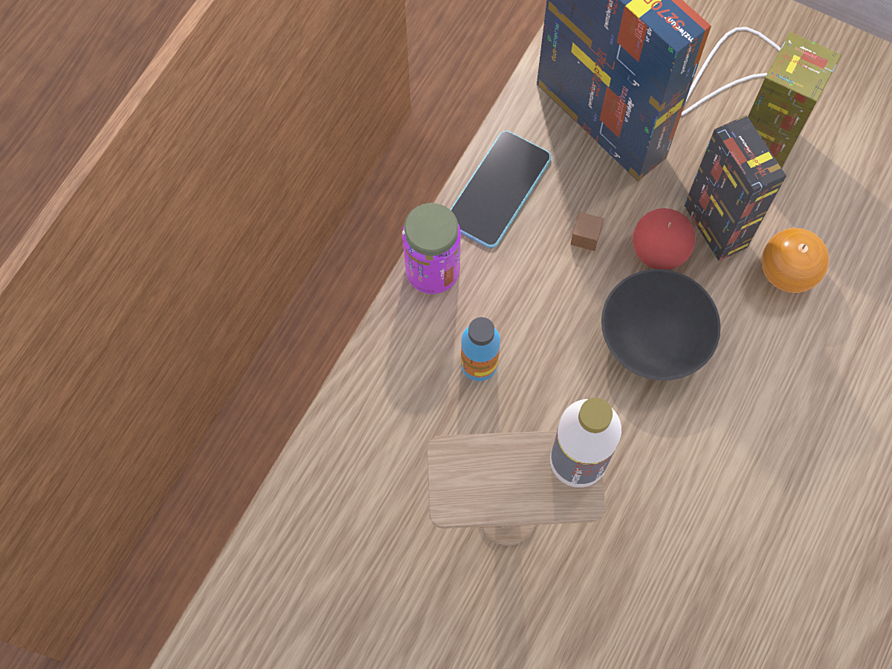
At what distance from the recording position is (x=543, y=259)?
1.562 meters

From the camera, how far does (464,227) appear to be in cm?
156.8

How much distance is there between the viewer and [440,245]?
1.427 meters

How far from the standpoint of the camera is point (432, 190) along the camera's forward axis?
251.3cm

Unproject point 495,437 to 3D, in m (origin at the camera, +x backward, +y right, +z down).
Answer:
(-1.278, 0.051, 0.107)

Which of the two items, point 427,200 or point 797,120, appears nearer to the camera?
point 797,120

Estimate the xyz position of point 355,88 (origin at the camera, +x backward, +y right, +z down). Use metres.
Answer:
(-2.197, -0.161, -0.439)

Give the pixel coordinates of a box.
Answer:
(734,187)

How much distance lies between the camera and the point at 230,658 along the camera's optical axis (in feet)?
4.564

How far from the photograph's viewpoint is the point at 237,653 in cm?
139.3

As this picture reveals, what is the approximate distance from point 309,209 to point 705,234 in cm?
92.7

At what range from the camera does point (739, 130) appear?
1.403 m

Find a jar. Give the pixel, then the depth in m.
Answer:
[432,247], 1.426 m

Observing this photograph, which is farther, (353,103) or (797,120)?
(353,103)

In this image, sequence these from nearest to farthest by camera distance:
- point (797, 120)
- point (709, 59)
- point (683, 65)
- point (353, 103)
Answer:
1. point (683, 65)
2. point (797, 120)
3. point (709, 59)
4. point (353, 103)

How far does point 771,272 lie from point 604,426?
19.44 inches

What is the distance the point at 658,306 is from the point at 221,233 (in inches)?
29.56

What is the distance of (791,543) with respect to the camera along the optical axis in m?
1.434

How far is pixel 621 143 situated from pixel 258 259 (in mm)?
811
